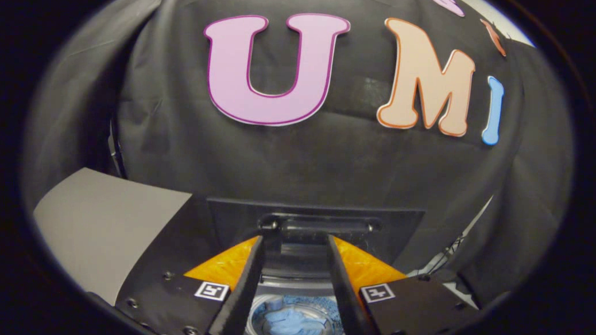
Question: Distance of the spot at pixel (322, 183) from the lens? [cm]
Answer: 46.4 cm

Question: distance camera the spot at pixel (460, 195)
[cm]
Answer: 50.8 cm

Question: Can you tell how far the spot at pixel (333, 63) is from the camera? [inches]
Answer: 12.6 in

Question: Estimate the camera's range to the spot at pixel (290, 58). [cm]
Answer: 31.8 cm

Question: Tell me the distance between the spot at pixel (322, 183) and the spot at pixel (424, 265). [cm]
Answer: 95.1 cm

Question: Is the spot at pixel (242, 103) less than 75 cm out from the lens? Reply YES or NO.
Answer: YES

